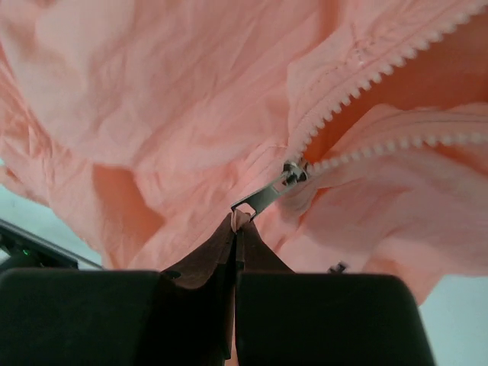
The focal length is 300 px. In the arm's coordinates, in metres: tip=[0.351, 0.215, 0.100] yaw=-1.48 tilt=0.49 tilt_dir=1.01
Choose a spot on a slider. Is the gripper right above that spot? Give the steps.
Slider: at (293, 174)
Spot straight below the gripper: (283, 157)
Gap right in the picture ≈ 0.019 m
Gap up in the picture ≈ 0.015 m, ignoring height (the point only appears below the landing spot because of the viewpoint)
Picture right, in the arm's axes = (cos(yaw), sin(yaw)) = (cos(-1.48), sin(-1.48)) = (0.091, -0.996)
Picture up, in the arm's axes = (-sin(yaw), cos(yaw)) = (0.996, 0.091)
Move = gap right × picture right + gap up × picture up = 0.019 × (0.091, -0.996) + 0.015 × (0.996, 0.091) = (0.017, -0.018) m
Goal = tip + move = (0.351, 0.215) + (0.017, -0.018) = (0.368, 0.197) m
Distance to move = √(0.017² + (-0.018)²) = 0.025 m
Lined up (within 0.02 m)? 0.025 ≥ 0.02, so no
